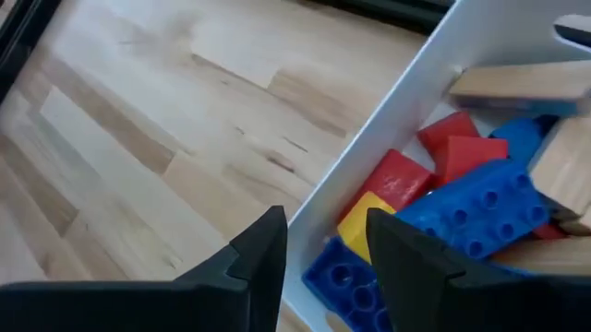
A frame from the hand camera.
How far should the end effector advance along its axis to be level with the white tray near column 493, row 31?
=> About 8.9 cm.
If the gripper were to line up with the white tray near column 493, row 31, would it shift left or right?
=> Right.
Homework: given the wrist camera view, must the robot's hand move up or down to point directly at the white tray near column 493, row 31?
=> Up.
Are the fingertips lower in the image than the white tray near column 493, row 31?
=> Yes.
